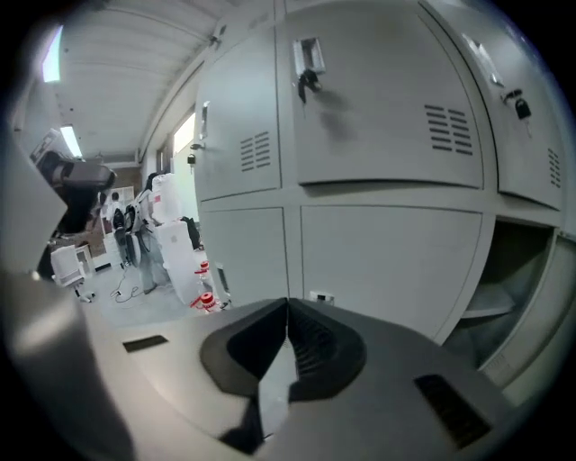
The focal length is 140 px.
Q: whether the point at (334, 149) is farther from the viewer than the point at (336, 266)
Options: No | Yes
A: No
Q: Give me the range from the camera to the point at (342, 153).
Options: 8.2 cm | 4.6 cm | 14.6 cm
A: 14.6 cm
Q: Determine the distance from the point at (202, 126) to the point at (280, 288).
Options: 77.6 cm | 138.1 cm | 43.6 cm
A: 43.6 cm
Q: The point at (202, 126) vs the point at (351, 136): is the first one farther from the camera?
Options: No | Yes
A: Yes
